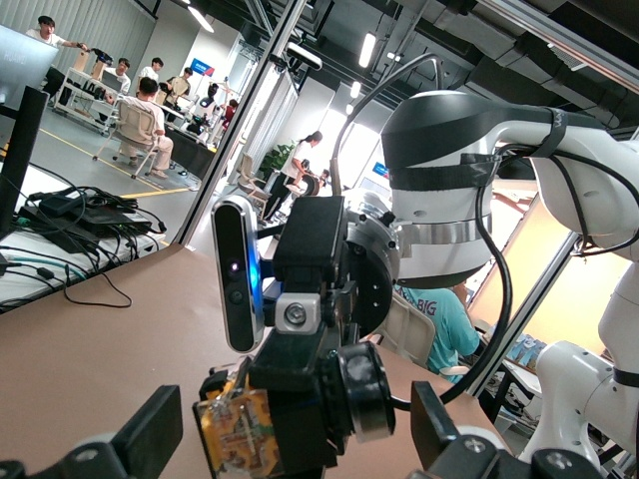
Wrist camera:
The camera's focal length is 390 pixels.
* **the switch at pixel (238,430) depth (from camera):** 18 cm
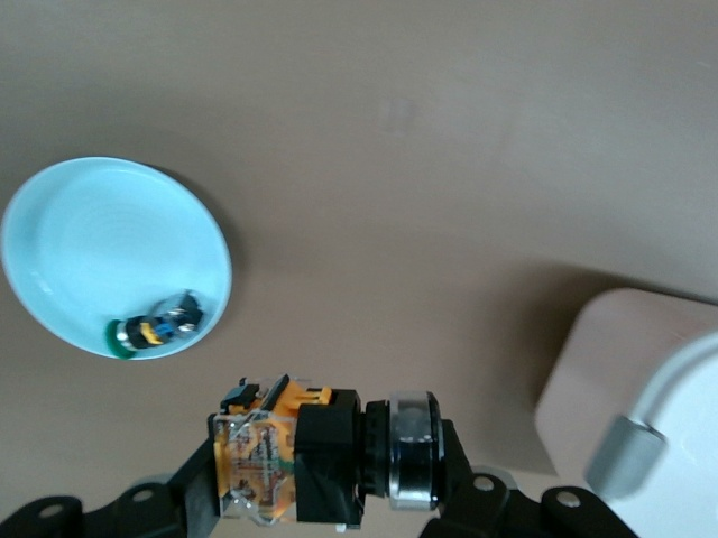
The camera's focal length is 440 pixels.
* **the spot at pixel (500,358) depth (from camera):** 45 cm
